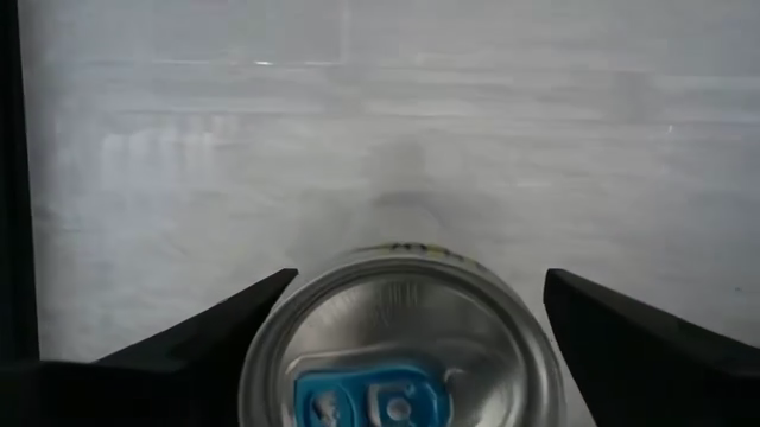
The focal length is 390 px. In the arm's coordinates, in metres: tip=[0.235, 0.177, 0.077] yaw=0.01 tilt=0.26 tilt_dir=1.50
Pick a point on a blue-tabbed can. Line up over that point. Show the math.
Blue-tabbed can: at (401, 355)
Where the gripper would land: (419, 284)
Offset right in the picture ≈ -0.008 m
Offset up in the picture ≈ -0.001 m
Picture right, in the arm's axes = (cos(yaw), sin(yaw)) = (cos(0.01), sin(0.01)) = (1.000, 0.010)
Picture up, in the arm's axes = (-sin(yaw), cos(yaw)) = (-0.010, 1.000)
Move = offset right · picture right + offset up · picture up = -0.008 · (1.000, 0.010) + (-0.001) · (-0.010, 1.000) = (-0.008, -0.001) m
Goal = tip + move = (0.235, 0.177) + (-0.008, -0.001) = (0.227, 0.176) m
Length of the move = √((-0.008)² + (-0.001)²) = 0.008 m
Lined up before moving (within 0.02 m)? 0.008 < 0.02, so yes
